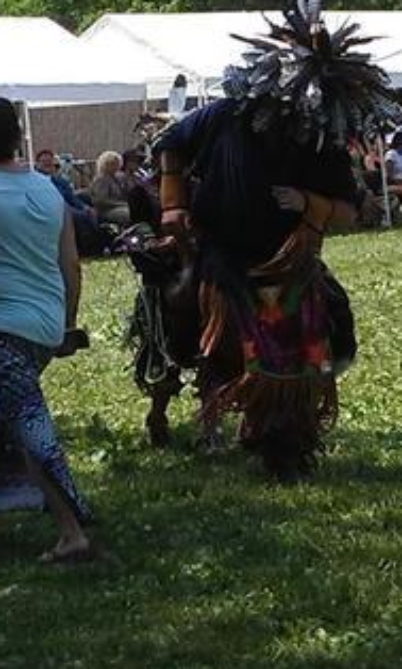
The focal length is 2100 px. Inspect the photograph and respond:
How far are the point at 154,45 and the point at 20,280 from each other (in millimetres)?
23936

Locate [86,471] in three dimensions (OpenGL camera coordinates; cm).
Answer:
(-52, -62, -944)

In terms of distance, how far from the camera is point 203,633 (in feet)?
21.3

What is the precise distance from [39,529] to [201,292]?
4.87 ft

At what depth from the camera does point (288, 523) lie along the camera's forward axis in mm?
8043

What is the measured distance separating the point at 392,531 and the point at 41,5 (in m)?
64.9

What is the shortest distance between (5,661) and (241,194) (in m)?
3.08

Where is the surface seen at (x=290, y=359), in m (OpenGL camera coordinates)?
(0.38, -0.10, -8.88)

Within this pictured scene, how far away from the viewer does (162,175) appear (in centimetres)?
908

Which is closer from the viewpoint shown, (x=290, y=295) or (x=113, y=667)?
(x=113, y=667)

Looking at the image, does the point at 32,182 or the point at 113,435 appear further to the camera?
the point at 113,435

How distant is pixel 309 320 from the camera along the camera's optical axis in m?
8.86

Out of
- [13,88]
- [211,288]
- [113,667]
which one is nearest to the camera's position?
[113,667]

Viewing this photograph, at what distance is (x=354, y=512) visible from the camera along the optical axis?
26.9 ft

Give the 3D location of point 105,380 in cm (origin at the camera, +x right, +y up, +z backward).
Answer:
(-58, -28, -1272)

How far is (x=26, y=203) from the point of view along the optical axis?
7597 mm

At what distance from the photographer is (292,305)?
8.85 metres

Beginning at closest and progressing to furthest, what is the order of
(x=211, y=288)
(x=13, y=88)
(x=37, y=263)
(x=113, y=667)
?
(x=113, y=667)
(x=37, y=263)
(x=211, y=288)
(x=13, y=88)

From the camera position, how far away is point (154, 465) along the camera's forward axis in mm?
9515

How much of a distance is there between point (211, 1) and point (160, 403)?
195ft

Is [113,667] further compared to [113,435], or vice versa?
[113,435]

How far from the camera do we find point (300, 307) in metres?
8.85

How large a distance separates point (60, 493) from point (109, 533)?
560mm
